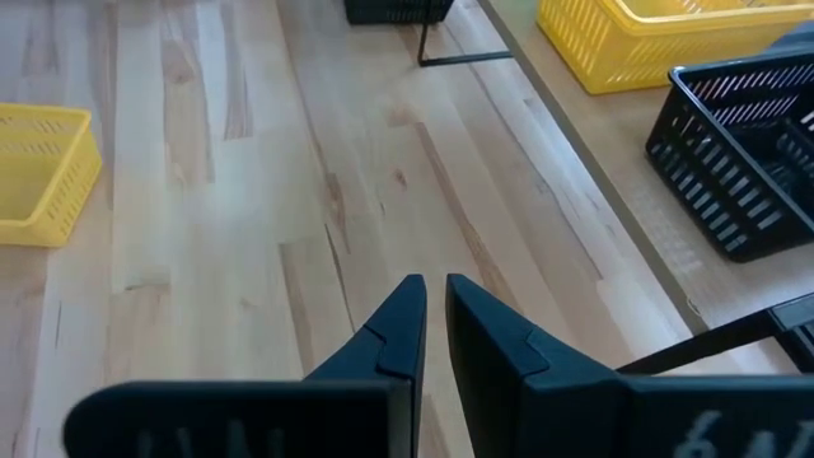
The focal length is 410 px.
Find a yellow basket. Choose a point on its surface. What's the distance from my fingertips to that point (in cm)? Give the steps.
Where the fingertips would meet: at (446, 299), depth ≈ 10.9 cm
Yellow basket: at (48, 154), depth ≈ 36.9 cm
Ahead = object depth - fingertip depth = 36.9 - 10.9 = 26.0 cm
Right of the fingertips ≈ -33.4 cm
Down from the fingertips ≈ -8.6 cm
Total distance = sqrt(ahead^2 + right^2 + down^2) = sqrt(26.0^2 + (-33.4)^2 + (-8.6)^2) = 43.2 cm
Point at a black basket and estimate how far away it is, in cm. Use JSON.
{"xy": [730, 144], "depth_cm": 20.0}
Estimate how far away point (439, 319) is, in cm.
34.3
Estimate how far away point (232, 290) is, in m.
0.336
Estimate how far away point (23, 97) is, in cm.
41.5
